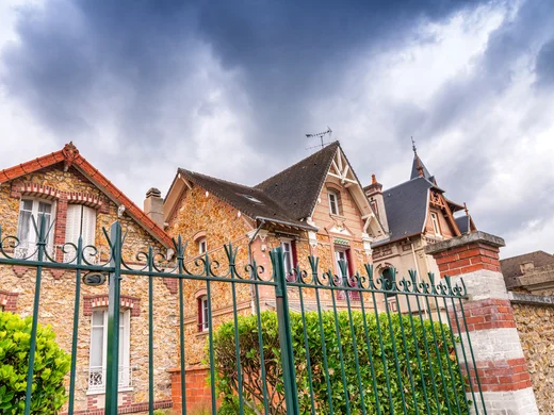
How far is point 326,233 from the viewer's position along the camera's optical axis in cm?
1592

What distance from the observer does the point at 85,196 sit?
11.3 metres

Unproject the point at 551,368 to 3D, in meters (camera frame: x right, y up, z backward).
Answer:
(3.26, -1.92, -5.04)

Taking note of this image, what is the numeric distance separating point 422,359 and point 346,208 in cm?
1293

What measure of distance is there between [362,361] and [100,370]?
793 centimetres

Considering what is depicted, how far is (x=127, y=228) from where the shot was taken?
11516mm

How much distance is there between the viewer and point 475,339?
4426 millimetres

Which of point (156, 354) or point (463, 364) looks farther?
point (156, 354)

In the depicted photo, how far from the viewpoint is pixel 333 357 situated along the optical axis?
4.40m

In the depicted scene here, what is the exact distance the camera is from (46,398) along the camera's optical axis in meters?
3.73

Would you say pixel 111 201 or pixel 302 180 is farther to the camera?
pixel 302 180

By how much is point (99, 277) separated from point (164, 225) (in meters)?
15.0

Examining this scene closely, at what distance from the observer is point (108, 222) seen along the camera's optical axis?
37.9 feet

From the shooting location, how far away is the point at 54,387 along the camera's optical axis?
12.5 ft

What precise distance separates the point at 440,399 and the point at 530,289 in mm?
3428

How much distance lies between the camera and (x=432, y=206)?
71.2 ft

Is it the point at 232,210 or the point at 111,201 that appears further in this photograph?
the point at 232,210

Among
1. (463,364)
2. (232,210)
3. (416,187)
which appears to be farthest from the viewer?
(416,187)

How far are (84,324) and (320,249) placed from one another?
8184 millimetres

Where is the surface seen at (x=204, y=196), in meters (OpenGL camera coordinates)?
(-2.70, 0.41, -15.62)

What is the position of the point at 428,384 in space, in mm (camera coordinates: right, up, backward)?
(1622, -1896, -4520)

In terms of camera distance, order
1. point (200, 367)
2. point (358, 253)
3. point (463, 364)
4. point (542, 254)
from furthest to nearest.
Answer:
point (542, 254)
point (358, 253)
point (200, 367)
point (463, 364)

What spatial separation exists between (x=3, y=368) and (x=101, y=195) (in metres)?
9.08
